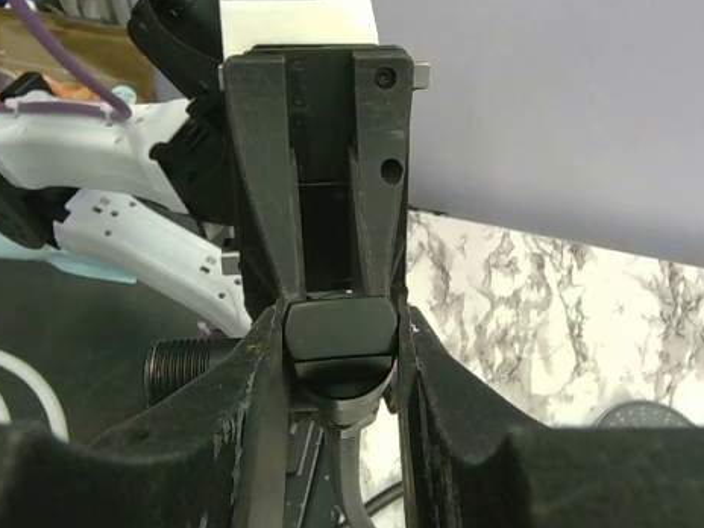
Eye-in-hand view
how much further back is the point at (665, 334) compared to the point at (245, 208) 0.466 metres
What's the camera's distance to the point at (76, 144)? 0.408 metres
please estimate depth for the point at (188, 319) 0.660 metres
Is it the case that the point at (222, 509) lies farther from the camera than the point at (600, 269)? Nope
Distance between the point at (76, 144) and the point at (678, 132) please 0.582 metres
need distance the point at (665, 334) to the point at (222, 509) 0.714 metres
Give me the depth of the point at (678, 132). 0.619 metres
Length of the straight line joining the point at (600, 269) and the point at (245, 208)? 0.618 metres
